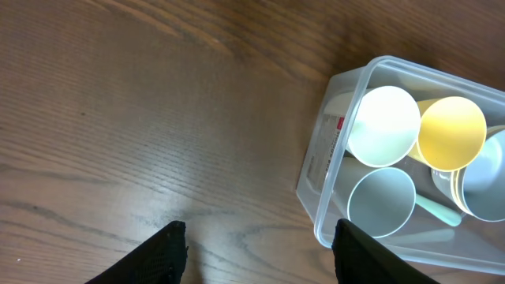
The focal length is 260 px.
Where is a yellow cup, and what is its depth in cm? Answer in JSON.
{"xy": [451, 139], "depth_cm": 26.8}
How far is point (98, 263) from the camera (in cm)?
31.5
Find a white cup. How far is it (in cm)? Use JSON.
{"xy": [374, 192], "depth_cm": 29.0}
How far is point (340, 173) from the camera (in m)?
0.277
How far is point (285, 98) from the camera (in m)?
0.312
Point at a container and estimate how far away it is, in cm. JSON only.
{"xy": [465, 247], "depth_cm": 34.4}
